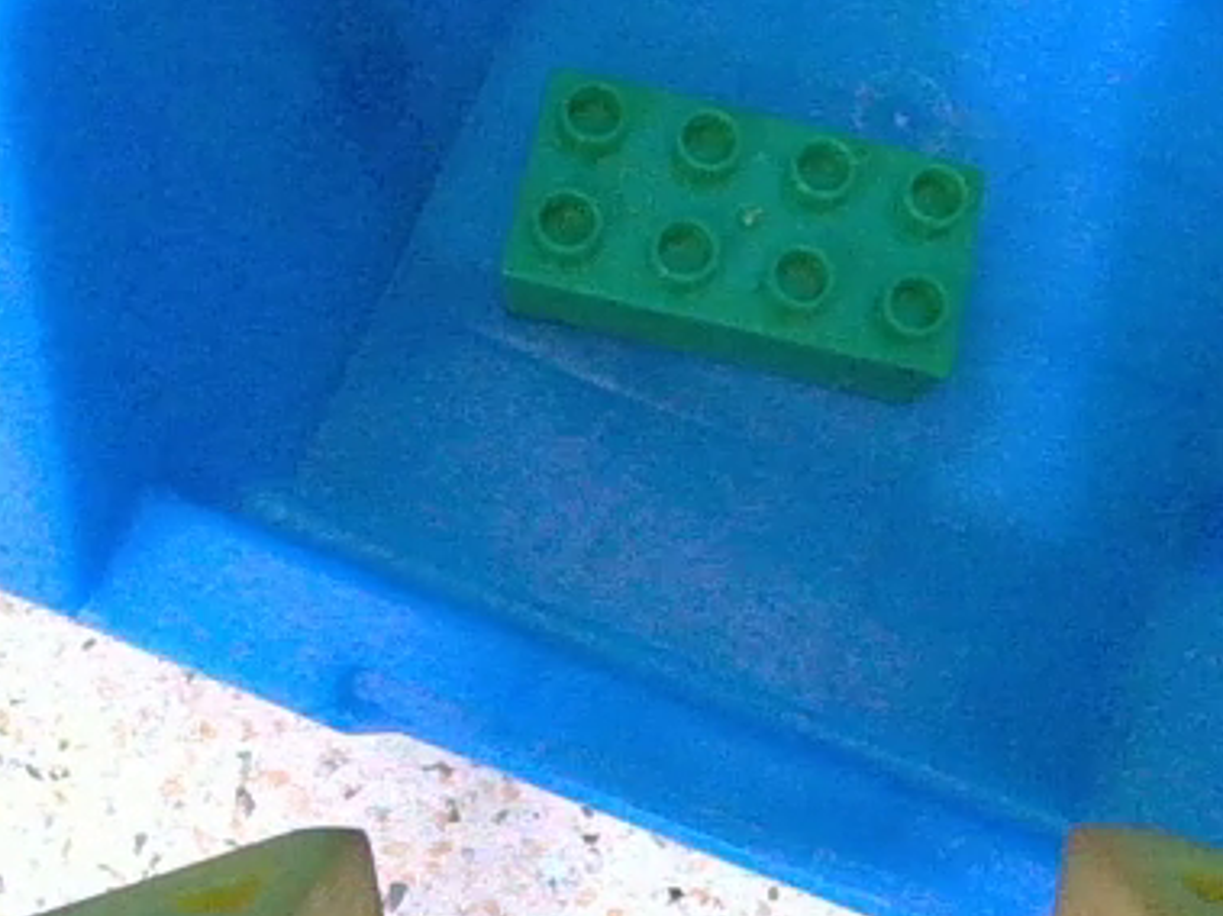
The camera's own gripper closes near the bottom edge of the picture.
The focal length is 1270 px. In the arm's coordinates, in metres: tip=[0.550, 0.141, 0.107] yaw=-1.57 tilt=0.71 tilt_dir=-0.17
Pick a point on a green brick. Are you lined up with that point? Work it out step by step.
Green brick: at (682, 224)
Spot straight below the gripper: (667, 847)
Gap right in the picture ≈ 0.005 m
Gap up in the picture ≈ 0.079 m
Picture right, in the arm's axes = (cos(yaw), sin(yaw)) = (cos(-1.57), sin(-1.57)) = (0.001, -1.000)
Picture up, in the arm's axes = (-sin(yaw), cos(yaw)) = (1.000, 0.001)
Move = gap right × picture right + gap up × picture up = 0.005 × (0.001, -1.000) + 0.079 × (1.000, 0.001) = (0.079, -0.005) m
New position = tip + move = (0.550, 0.141) + (0.079, -0.005) = (0.629, 0.136) m
Length of the move = √(0.079² + (-0.005)²) = 0.079 m
Lined up (within 0.02 m)? 0.079 ≥ 0.02, so no
